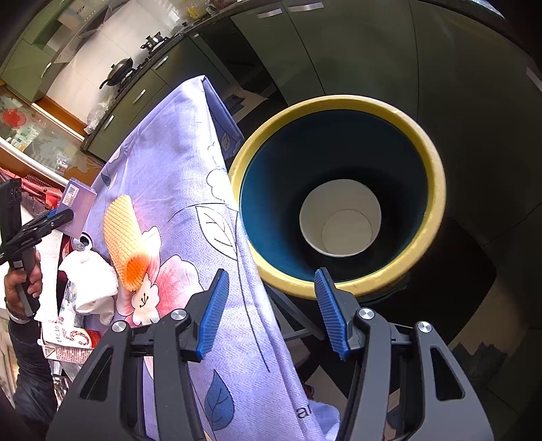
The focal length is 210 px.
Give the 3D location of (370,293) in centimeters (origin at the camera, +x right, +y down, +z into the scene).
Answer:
(7.6, 5.2, 13.8)

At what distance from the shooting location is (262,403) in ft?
0.367

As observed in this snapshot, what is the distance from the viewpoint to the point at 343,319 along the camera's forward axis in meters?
0.075

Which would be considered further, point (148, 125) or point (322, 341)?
point (322, 341)

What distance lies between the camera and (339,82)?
56.5cm

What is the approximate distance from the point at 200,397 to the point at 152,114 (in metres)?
0.457

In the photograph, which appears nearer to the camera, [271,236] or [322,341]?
[271,236]

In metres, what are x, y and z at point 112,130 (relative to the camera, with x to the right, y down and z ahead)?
(-1.318, -0.788, 1.266)

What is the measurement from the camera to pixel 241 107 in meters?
1.492

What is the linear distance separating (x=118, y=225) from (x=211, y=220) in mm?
139

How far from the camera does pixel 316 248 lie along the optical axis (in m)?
0.299

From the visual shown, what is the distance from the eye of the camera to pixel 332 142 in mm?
263

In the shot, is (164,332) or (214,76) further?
(214,76)

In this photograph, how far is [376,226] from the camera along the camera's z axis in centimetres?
28.4

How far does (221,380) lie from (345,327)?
0.363 ft

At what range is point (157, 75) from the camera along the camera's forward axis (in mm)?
1181

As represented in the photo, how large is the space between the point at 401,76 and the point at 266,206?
465mm

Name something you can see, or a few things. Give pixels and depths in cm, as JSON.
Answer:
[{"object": "white paper cup", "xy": [339, 217], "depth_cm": 32.9}, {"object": "yellow-rimmed bin", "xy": [437, 190], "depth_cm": 13.3}]
